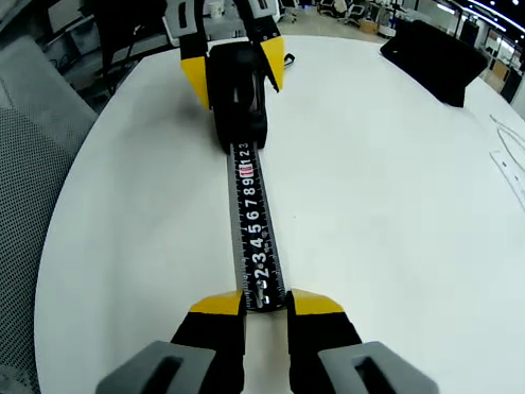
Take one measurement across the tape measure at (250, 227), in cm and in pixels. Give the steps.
Physical span ~ 2.5 cm
Edges: (233, 231), (271, 224)
Span in pixels = sqrt((271 - 233)**2 + (231 - 224)**2) = 39 px
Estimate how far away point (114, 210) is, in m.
0.164
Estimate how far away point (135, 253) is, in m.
0.141
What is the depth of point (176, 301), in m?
0.122
